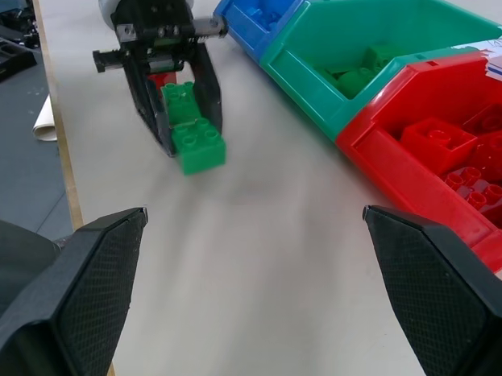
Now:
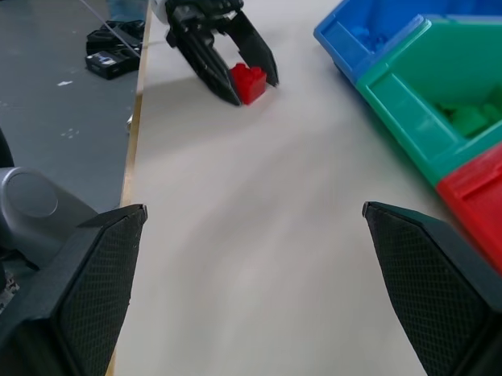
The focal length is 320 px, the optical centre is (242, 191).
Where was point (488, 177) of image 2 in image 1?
[368, 127]
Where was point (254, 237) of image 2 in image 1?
[199, 212]
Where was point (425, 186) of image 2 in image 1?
[329, 141]
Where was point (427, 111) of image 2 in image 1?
[318, 80]
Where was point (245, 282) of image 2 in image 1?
[200, 250]
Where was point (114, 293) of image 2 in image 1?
on the gripper
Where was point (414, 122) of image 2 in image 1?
[310, 91]
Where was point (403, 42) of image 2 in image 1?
[291, 21]
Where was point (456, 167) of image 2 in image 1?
[346, 122]
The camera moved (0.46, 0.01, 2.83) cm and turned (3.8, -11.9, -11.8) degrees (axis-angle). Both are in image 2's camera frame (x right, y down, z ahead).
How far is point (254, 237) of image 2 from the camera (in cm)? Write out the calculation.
In image 1: (199, 212)
Lens distortion: small
With the camera's turn undone = (199, 212) rotated by (-3.8, 11.9, 11.8) degrees = (260, 231)
Shift in x = 260 - 254 = 6 px, too small to triangulate
Depth by eye ≈ 17.7 cm
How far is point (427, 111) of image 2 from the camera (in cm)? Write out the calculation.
In image 1: (318, 80)
Lens distortion: small
With the camera's turn undone = (318, 80) rotated by (-3.8, 11.9, 11.8) degrees = (411, 121)
Shift in x = 411 - 427 = -16 px
Pixels from centre = 411 - 242 = 169 px
Depth = (focal length × move right - pixels from centre × move ahead) / shift = (320 × 0.46 - 169 × 2.83) / (-16) = (147.2 - 478.27) / (-16) = -331.07 / (-16) = 20.7 cm
